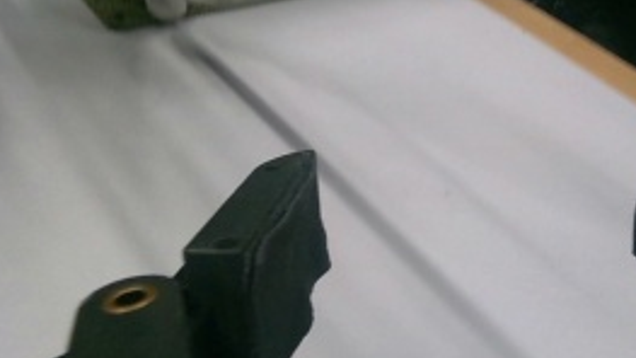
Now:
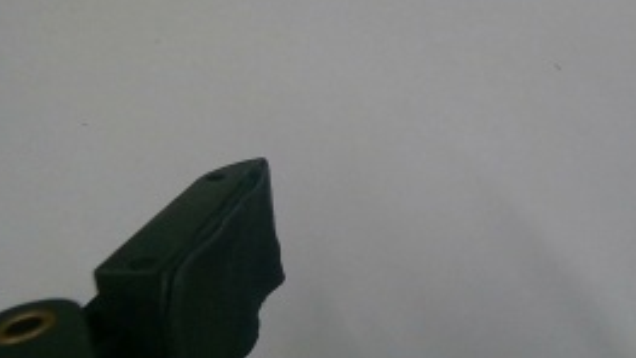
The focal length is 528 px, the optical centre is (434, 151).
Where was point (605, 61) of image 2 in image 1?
[486, 180]
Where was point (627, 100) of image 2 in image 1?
[502, 209]
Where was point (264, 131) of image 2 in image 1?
hidden
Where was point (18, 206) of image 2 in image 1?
[33, 334]
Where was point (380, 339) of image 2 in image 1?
out of view
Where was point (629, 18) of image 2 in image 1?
[508, 142]
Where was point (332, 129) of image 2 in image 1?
hidden
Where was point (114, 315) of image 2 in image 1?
on the gripper
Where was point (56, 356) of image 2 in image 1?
on the gripper
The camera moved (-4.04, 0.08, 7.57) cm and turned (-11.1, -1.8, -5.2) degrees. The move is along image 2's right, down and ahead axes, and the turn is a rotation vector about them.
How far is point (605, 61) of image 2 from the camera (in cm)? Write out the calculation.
In image 1: (486, 180)
Lens distortion: small
Corrected for the turn = (486, 180) rotated by (11.1, 1.8, 5.2) degrees = (505, 83)
Disparity in x = 505 - 605 = -100 px
Pixels from centre = 505 - 434 = 71 px
Depth = (focal length × move right - pixels from centre × move ahead) / disparity = (528 × (-4.04) - 71 × 7.57) / (-100) = (-2133.12 - 537.47) / (-100) = -2670.59 / (-100) = 26.7 cm
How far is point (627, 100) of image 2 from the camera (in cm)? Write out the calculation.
In image 1: (502, 209)
Lens distortion: small
Corrected for the turn = (502, 209) rotated by (11.1, 1.8, 5.2) degrees = (518, 113)
Disparity in x = 518 - 627 = -109 px
Pixels from centre = 518 - 434 = 84 px
Depth = (focal length × move right - pixels from centre × move ahead) / disparity = (528 × (-4.04) - 84 × 7.57) / (-109) = (-2133.12 - 635.88) / (-109) = -2769 / (-109) = 25.4 cm
